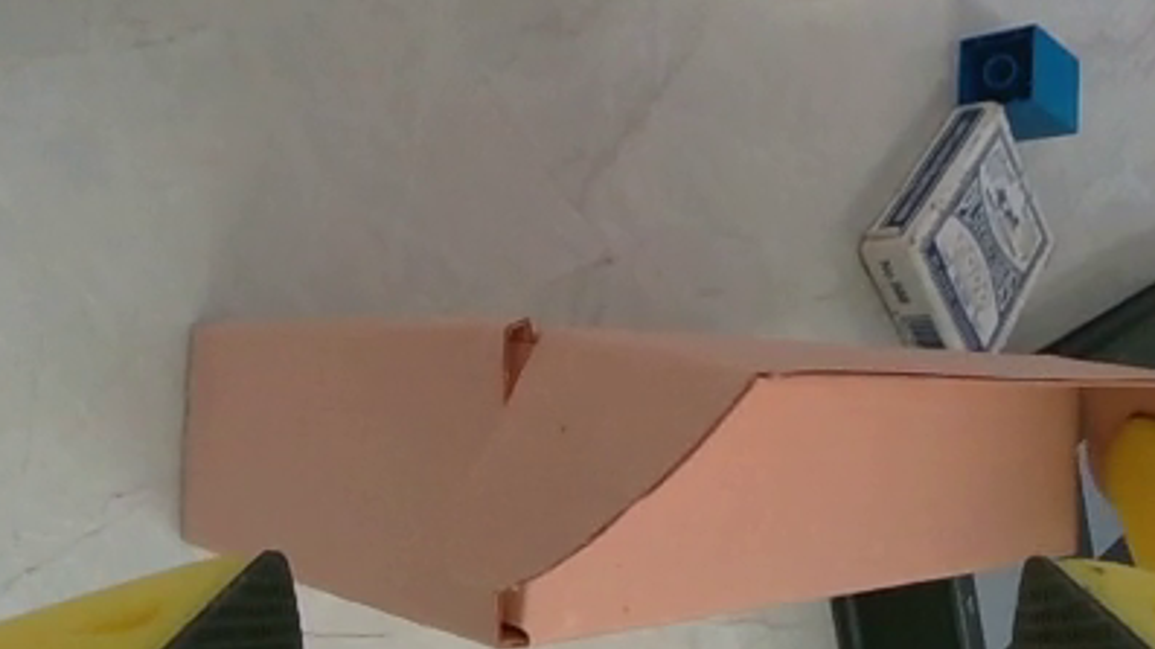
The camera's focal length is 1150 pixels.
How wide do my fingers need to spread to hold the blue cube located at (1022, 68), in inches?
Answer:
1.8 in.
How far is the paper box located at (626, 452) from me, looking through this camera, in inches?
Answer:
5.3 in.
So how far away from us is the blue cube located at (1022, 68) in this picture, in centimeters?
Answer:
42.9 cm.
